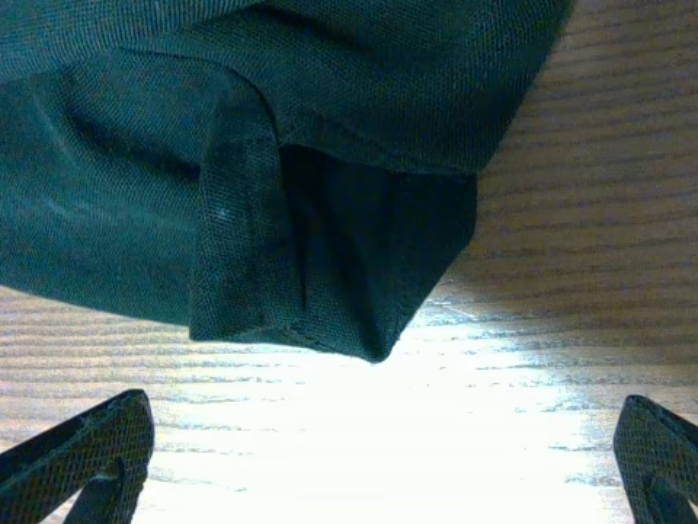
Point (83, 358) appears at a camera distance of 16.3cm.
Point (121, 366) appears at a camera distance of 15.9cm.
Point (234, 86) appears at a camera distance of 12.7cm.
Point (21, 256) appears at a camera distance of 15.9cm.
